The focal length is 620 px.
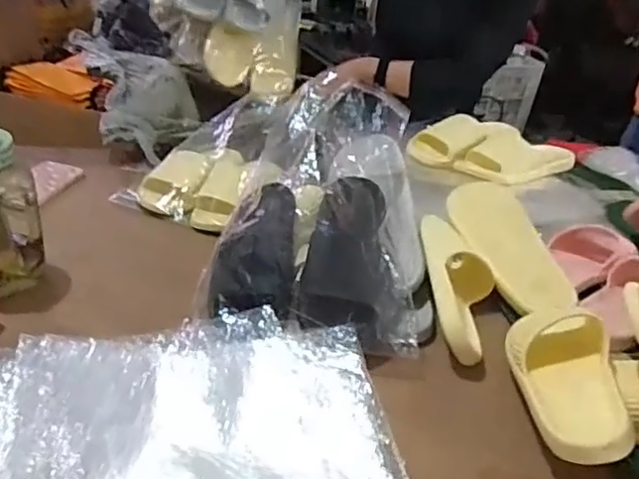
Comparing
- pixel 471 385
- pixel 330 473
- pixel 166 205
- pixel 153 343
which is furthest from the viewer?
pixel 166 205

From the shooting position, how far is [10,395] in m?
0.545

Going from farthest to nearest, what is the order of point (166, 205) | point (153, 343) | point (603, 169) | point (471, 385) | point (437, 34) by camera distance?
point (437, 34) → point (603, 169) → point (166, 205) → point (471, 385) → point (153, 343)

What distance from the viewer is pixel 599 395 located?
655mm

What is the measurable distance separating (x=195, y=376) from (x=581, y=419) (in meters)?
0.393

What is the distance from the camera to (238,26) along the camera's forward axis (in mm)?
1298

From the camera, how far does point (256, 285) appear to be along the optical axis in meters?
0.741

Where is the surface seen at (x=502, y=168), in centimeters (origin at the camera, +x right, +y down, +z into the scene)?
(33.6, -13.1, 118.2)

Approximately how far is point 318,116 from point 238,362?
0.385 meters

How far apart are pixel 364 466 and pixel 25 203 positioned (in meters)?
0.531

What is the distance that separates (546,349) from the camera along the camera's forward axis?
80.3cm

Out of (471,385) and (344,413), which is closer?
(344,413)

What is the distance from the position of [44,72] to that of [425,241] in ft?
6.653

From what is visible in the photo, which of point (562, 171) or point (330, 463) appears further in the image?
point (562, 171)

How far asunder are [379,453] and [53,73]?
7.409 feet

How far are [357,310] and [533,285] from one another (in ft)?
0.858

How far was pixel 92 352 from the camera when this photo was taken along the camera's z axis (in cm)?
61.4

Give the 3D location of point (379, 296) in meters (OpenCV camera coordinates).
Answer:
(0.072, 0.070, 0.763)

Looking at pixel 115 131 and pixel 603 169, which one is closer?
pixel 115 131

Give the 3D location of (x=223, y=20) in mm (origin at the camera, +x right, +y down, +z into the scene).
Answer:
(-203, -454, 1302)

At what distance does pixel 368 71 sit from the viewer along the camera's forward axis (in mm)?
1420

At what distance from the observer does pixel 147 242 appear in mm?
1090

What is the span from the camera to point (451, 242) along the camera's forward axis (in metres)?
0.896
